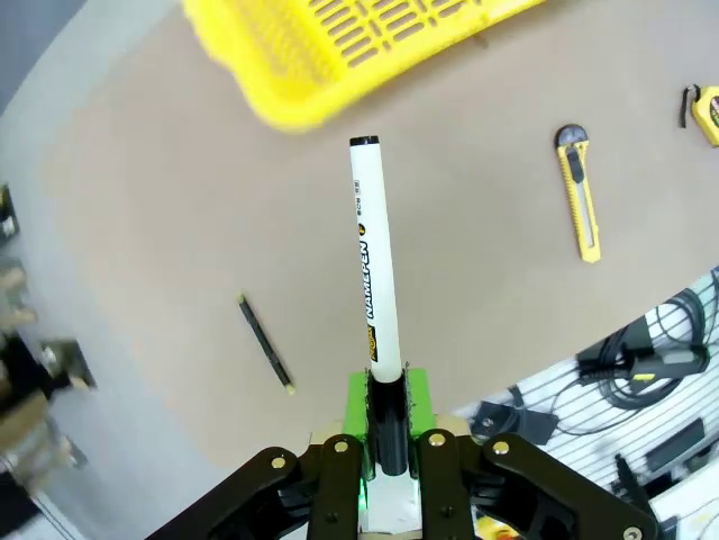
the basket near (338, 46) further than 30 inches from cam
No.
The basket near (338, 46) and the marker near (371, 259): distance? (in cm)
32.7 centimetres or so.
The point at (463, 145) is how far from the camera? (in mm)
I'd say 385 millimetres.
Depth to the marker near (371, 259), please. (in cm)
Approximately 13.0 centimetres.
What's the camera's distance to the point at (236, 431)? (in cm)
Roughly 54.3 centimetres.
